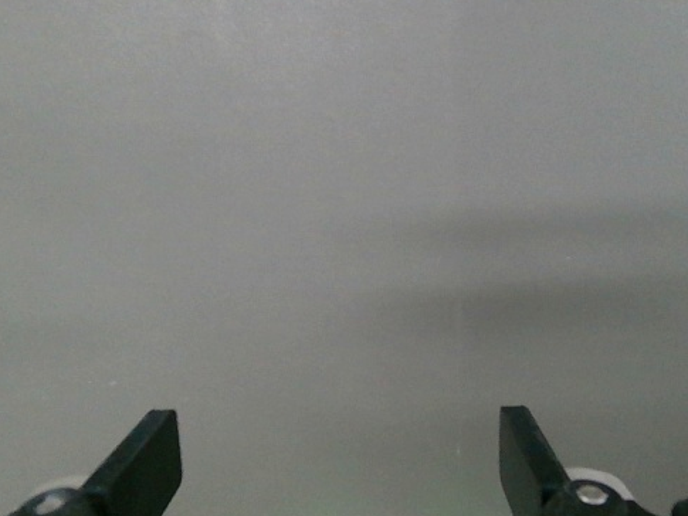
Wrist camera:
What distance separates point (582, 30) from the camera?
(1) 0.480 meters
(2) 0.172 meters
(3) 0.288 meters
Answer: 1
Roughly how far is point (436, 67) from point (582, 30) in the actual scene?
(1) 0.033 meters
(2) 0.137 meters
(3) 0.067 meters
Answer: 2
Work out how far point (650, 435) is from the camera's viewpoint.
(1) 0.597 meters
(2) 0.921 meters
(3) 0.387 meters
(4) 1.422 meters
Answer: 1
Can you tell how far point (267, 48) is from the camera?
(1) 0.228 meters
(2) 0.152 meters
(3) 0.508 meters
(4) 0.340 meters
Answer: 3
How far is point (166, 217) from where the picture was taken?
(1) 0.565 meters
(2) 1.528 meters
(3) 0.929 meters
(4) 2.514 meters
Answer: 1
How far does point (332, 64) lie from the point of view of this shot?
(1) 0.507 meters
(2) 0.243 meters
(3) 0.116 meters
(4) 0.056 meters
Answer: 1
